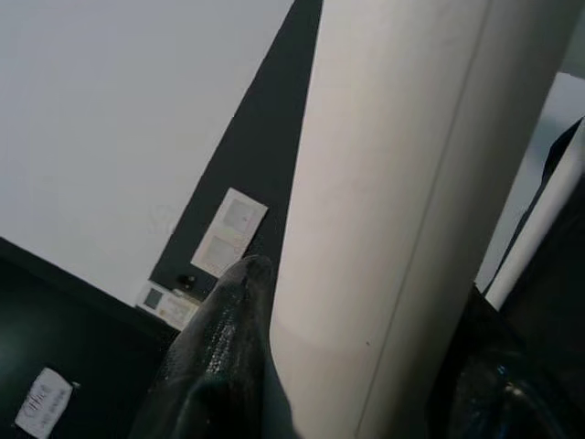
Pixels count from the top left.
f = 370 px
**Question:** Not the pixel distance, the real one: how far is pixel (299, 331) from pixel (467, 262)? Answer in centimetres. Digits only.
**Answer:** 2.9

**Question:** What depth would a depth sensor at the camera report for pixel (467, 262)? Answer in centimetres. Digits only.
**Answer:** 5.8

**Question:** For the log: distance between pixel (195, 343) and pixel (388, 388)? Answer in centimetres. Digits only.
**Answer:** 3.3

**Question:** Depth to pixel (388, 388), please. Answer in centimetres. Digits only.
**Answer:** 6.1

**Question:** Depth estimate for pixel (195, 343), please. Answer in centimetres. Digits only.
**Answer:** 6.2

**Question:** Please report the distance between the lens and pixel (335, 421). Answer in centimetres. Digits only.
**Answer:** 6.2

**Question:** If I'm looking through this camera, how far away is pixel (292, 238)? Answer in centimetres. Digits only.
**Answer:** 6.3

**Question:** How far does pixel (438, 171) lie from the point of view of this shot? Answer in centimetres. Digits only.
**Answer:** 5.6

